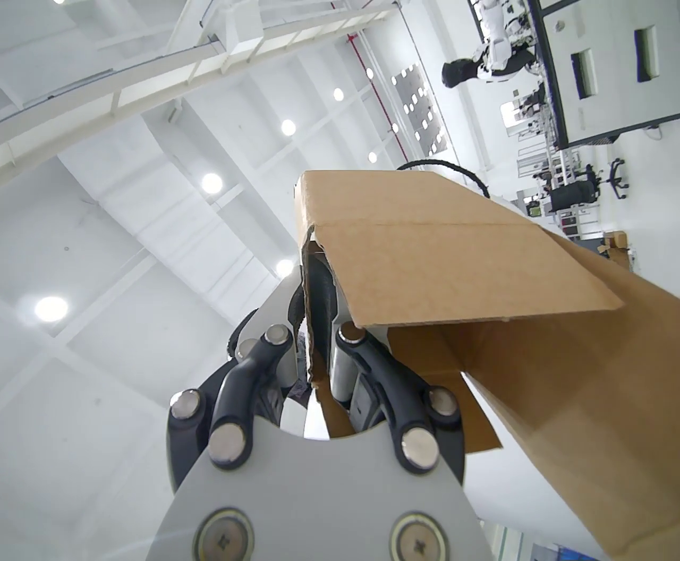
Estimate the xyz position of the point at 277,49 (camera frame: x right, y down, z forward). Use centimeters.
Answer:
(-85.5, -378.6, 409.8)

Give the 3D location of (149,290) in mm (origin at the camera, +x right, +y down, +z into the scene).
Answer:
(-2173, 202, 3066)

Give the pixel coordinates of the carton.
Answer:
[450, 266]

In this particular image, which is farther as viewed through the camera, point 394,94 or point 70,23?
point 394,94

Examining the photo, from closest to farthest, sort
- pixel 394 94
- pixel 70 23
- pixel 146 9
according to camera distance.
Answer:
pixel 70 23, pixel 146 9, pixel 394 94

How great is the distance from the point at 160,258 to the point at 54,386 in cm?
166.0

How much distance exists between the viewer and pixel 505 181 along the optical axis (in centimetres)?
673.4

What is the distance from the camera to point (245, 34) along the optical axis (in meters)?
3.077

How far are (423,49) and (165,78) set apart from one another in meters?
6.083

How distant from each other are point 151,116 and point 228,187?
4.075 feet

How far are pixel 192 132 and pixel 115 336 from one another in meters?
2.707

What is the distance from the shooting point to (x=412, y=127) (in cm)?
688.0

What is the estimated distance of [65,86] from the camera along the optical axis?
2113 millimetres

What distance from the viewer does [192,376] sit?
3294mm

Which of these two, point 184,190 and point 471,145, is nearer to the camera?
point 184,190

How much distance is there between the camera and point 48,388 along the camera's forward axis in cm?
240.0

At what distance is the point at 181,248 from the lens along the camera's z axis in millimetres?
2929

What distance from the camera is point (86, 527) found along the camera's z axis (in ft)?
7.969
